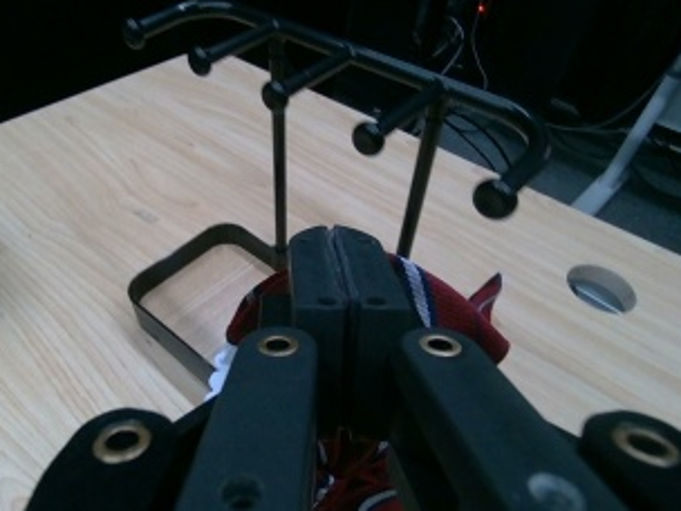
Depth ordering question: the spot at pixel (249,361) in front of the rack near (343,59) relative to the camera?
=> yes
